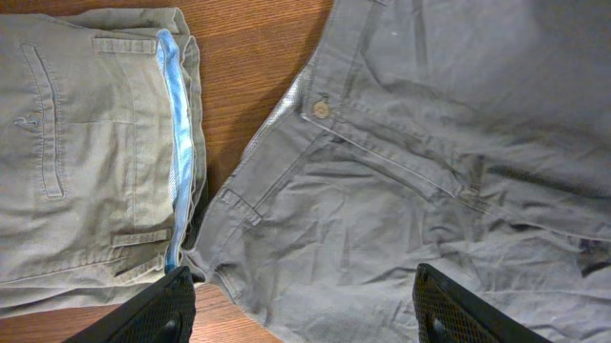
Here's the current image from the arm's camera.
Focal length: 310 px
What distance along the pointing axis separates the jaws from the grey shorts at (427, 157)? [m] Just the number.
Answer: 0.213
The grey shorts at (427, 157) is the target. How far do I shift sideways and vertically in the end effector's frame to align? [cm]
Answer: right: 12.0, down: 5.1
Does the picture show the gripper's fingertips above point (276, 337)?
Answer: yes
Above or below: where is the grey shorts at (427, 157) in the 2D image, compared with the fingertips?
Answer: above
